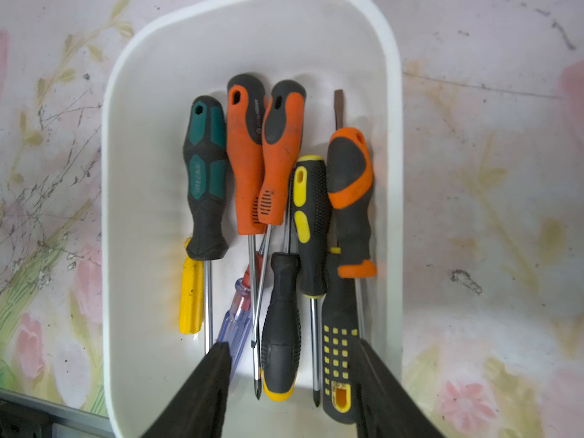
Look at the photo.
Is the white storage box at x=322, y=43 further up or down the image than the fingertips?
up
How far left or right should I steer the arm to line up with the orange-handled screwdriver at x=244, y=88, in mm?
left: 29 mm
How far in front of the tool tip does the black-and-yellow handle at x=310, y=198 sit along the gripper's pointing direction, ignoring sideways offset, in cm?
7.5 cm
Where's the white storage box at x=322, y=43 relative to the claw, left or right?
right
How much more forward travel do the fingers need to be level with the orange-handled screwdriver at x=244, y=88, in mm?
115 mm
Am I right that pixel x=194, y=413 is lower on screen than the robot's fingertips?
yes
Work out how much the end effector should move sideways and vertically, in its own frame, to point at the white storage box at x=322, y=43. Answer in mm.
right: 19 mm / up: 107 mm
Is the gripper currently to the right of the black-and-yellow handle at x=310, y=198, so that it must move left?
no
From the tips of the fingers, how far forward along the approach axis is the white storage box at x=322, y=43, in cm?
10.3 cm
